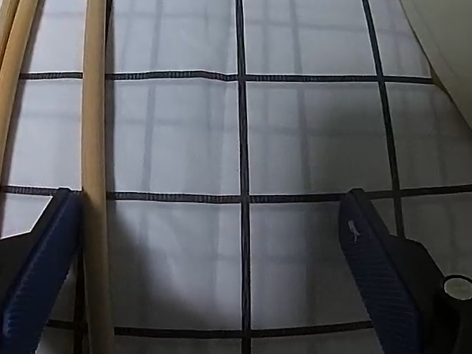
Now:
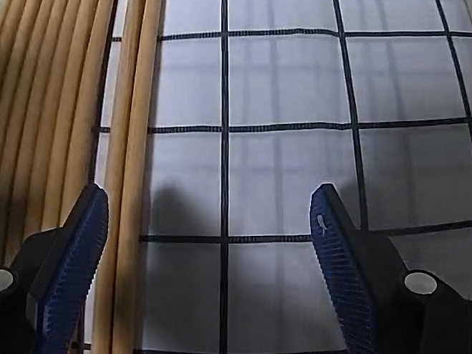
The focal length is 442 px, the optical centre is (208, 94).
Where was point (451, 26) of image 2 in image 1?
out of view
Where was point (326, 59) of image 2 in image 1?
[217, 6]
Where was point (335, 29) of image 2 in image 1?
out of view
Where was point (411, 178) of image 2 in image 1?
[305, 138]
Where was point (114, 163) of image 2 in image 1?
out of view
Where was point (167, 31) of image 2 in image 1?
out of view
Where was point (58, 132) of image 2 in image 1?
out of view
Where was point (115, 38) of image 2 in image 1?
out of view
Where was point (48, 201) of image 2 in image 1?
out of view
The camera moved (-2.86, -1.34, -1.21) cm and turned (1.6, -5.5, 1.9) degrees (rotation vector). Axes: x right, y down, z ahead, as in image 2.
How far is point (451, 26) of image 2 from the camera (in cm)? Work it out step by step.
Match in image 1: out of view, so can't triangulate
Estimated depth: about 16.7 cm
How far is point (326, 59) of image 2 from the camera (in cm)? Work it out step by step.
Match in image 1: (217, 6)
Lens distortion: small
Corrected for the turn = (217, 6) rotated by (-1.6, 5.5, -1.9) degrees = (257, 17)
Disparity in x = 257 - 326 = -69 px
Pixels from centre = 257 - 208 = 49 px
Depth = (focal length * move right - pixels from centre * move ahead) / disparity = (442 * (-2.86) - 49 * (-1.21)) / (-69) = (-1264.12 - (-59.29)) / (-69) = -1204.83 / (-69) = 17.5 cm
